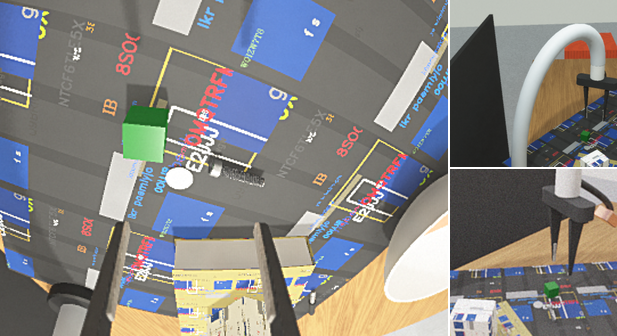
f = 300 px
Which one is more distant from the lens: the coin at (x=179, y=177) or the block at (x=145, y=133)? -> coin
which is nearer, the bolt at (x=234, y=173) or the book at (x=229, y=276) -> bolt
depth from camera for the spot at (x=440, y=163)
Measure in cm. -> 23.7
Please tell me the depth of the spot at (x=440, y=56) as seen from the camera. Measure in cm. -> 17.4
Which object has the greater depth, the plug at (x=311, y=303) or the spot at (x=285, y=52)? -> plug at (x=311, y=303)
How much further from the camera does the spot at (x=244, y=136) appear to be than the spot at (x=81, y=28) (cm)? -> 5.5
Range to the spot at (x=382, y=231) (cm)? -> 28.8
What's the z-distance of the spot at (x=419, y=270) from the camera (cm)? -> 29.5
